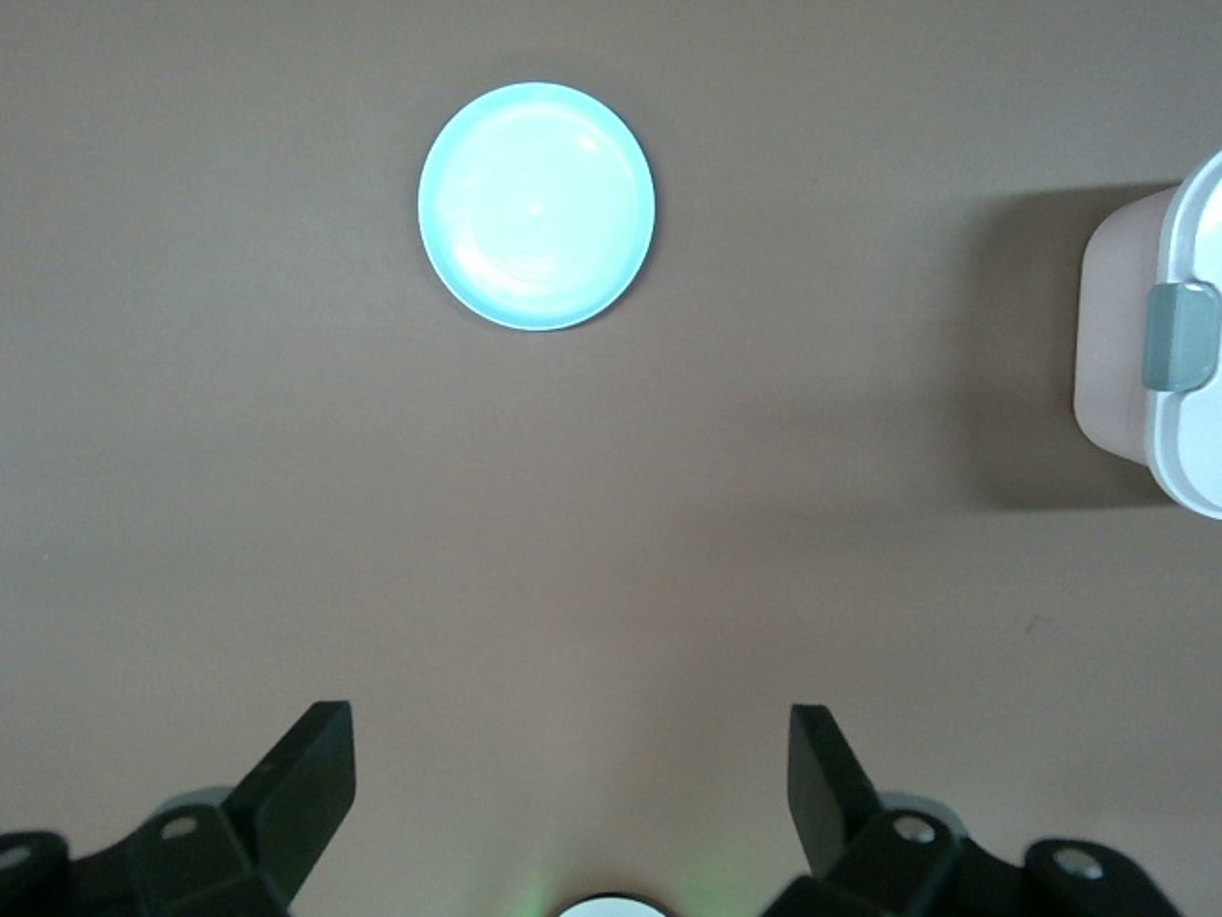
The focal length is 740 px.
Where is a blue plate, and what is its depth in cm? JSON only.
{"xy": [535, 207], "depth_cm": 58.7}
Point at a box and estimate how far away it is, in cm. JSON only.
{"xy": [1154, 344], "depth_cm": 45.4}
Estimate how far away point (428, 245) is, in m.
0.583
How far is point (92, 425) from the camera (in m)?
0.639
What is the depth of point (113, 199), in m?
0.603
